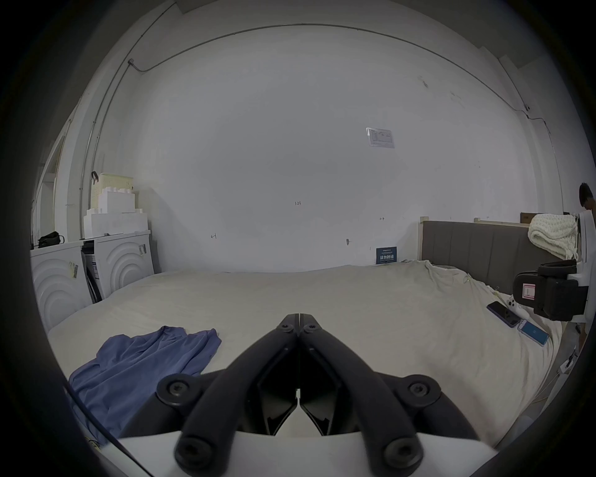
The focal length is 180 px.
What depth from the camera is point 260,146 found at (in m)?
1.146

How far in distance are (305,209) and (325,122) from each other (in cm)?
68.2

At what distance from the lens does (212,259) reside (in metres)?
1.242

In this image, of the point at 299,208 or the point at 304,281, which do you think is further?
the point at 299,208

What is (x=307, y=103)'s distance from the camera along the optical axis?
109.5 centimetres

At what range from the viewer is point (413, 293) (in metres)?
0.642

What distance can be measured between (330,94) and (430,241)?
1343mm

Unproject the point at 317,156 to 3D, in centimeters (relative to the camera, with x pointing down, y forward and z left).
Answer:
(-58.6, 115.0, -13.1)

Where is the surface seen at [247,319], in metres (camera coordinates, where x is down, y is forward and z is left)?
(0.284, 0.565, 0.179)

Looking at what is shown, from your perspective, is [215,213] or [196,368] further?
[215,213]

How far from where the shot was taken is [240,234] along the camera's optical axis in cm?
121.9

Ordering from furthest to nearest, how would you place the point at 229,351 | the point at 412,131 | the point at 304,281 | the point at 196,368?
1. the point at 412,131
2. the point at 304,281
3. the point at 229,351
4. the point at 196,368

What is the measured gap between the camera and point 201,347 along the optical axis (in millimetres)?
367

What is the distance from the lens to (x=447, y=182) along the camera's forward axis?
1.135m

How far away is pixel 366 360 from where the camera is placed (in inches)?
13.60

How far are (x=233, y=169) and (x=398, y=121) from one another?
1.386 m

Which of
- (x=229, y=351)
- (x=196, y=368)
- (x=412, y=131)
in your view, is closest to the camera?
(x=196, y=368)

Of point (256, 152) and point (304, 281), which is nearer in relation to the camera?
point (304, 281)

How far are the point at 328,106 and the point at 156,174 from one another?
156.8cm

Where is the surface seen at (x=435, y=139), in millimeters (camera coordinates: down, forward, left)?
(-897, 1091, -1230)

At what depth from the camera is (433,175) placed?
1136 mm

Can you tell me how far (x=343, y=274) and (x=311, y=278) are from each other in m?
0.199

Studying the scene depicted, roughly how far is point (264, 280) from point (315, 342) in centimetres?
95.5
